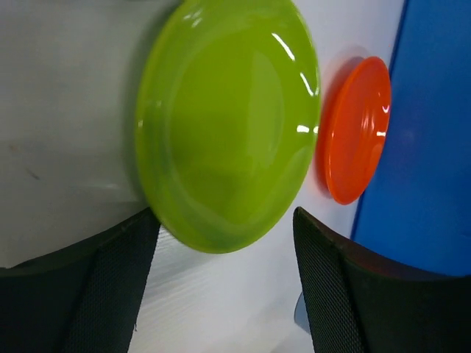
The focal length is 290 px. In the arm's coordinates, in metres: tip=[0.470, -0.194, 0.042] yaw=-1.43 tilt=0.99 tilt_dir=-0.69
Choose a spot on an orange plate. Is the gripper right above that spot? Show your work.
Orange plate: at (358, 120)
Spot straight below the gripper: (196, 201)
Offset right in the image ~ 0.221 m
Offset up in the image ~ 0.031 m
Image right, in the arm's axes = (cos(yaw), sin(yaw)) = (cos(-1.43), sin(-1.43)) = (0.140, -0.990)
Image up, in the arm's axes = (-sin(yaw), cos(yaw)) = (0.990, 0.140)
Move = offset right * image right + offset up * image up = 0.221 * (0.140, -0.990) + 0.031 * (0.990, 0.140) = (0.062, -0.214) m
Goal = tip + move = (0.470, -0.194) + (0.062, -0.214) = (0.532, -0.408) m
Distance to move = sqrt(0.062**2 + (-0.214)**2) = 0.223 m
Lined up (within 0.02 m)? 0.223 >= 0.02, so no
